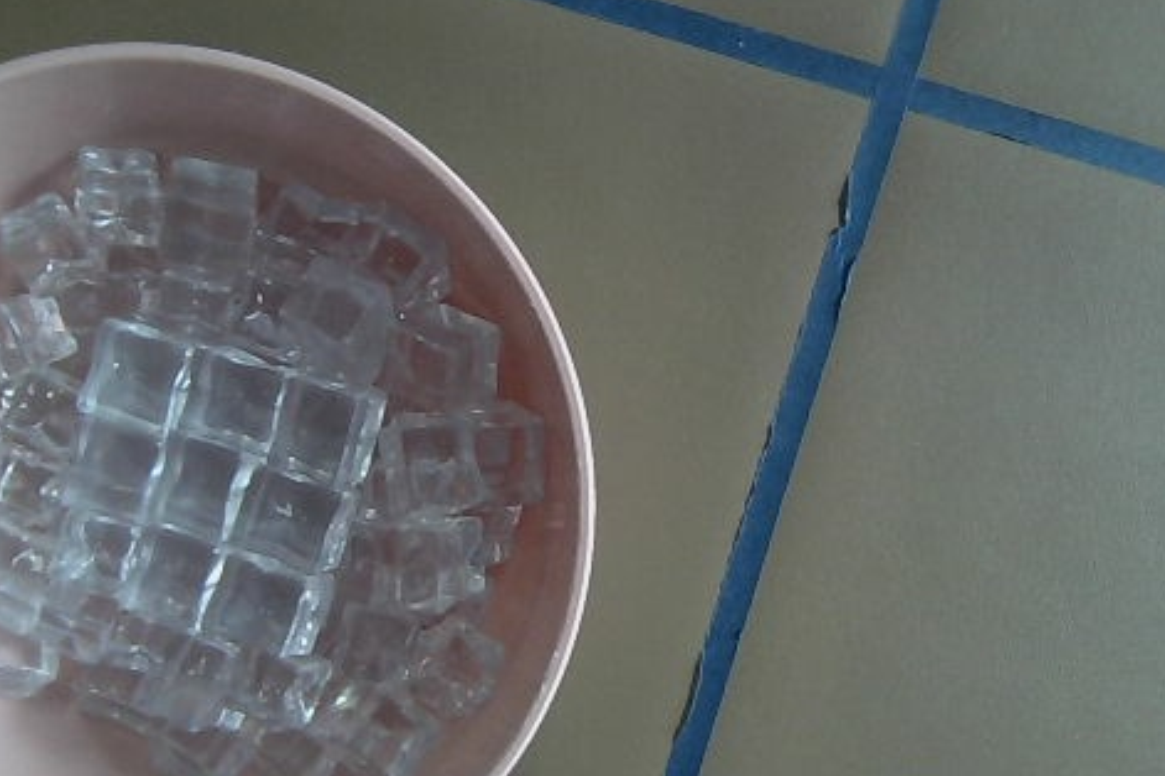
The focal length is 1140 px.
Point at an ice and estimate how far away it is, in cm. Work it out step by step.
Position in the image: (115, 179)
Edge pixels: (118, 149), (118, 243)
Size in pixels = 243 - 149 = 94 px
Physical size ~ 2.3 cm
Depth = focal length * physical size / size in pixels = 1140 * 2.3 / 94 = 27.9 cm
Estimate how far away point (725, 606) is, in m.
0.342
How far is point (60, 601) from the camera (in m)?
0.299
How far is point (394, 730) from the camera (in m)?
0.301
